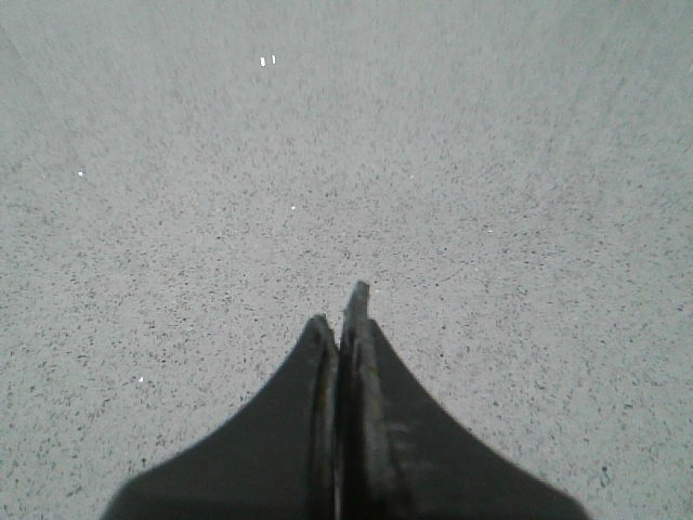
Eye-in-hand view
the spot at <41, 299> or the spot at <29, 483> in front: spot at <29, 483>
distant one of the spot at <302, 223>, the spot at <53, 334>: spot at <302, 223>
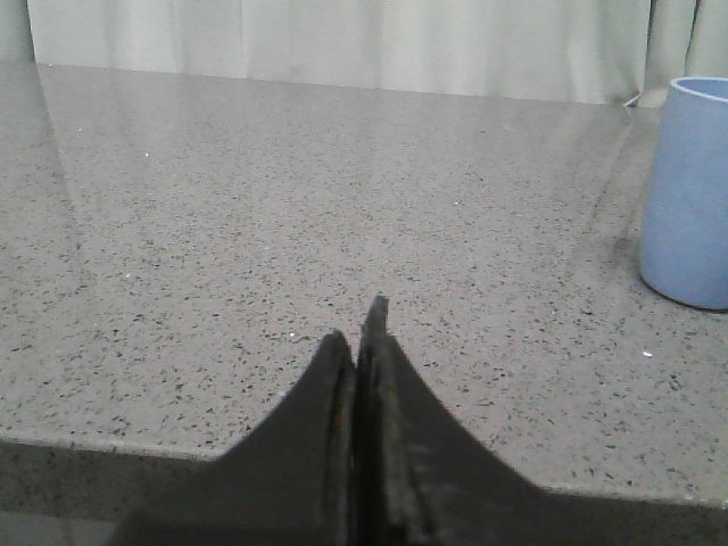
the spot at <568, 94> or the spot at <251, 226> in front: spot at <251, 226>
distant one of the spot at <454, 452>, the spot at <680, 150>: spot at <680, 150>
